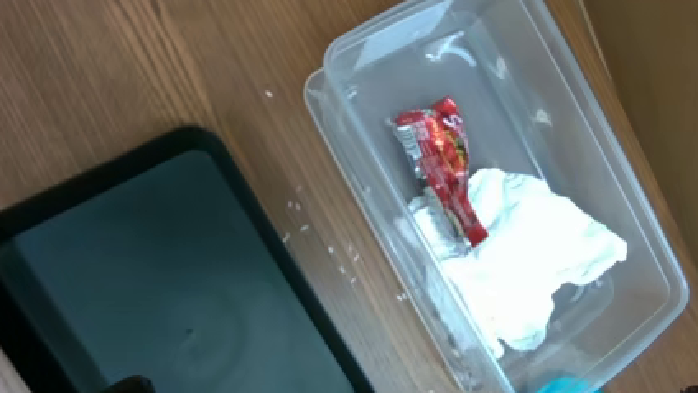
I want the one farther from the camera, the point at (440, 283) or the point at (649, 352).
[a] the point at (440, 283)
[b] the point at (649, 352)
[b] the point at (649, 352)
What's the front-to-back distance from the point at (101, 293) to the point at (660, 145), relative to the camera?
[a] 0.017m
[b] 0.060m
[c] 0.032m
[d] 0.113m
[d] 0.113m
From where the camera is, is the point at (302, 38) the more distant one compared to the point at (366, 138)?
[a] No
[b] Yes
[b] Yes
